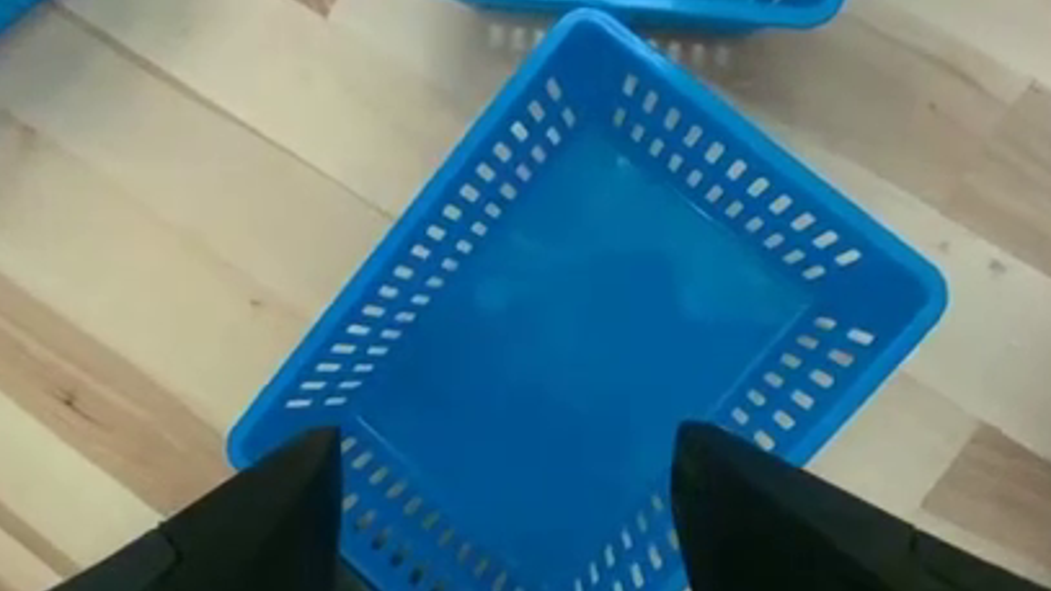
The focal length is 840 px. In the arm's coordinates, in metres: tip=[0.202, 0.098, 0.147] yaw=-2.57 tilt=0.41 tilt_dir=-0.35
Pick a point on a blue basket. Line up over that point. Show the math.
Blue basket: at (592, 352)
Spot straight below the gripper: (598, 357)
Error right in the picture ~ -0.003 m
Error up in the picture ~ 0.002 m
Picture right, in the arm's axes = (cos(yaw), sin(yaw)) = (cos(-2.57), sin(-2.57)) = (-0.841, -0.541)
Picture up, in the arm's axes = (-sin(yaw), cos(yaw)) = (0.541, -0.841)
Move = error right * picture right + error up * picture up = -0.003 * (-0.841, -0.541) + 0.002 * (0.541, -0.841) = (0.004, 0.000) m
Goal = tip + move = (0.202, 0.098) + (0.004, 0.000) = (0.206, 0.098) m
Distance to move = sqrt(0.004**2 + 0.000**2) = 0.004 m
Lined up already (within 0.02 m)? 0.004 < 0.02, so yes
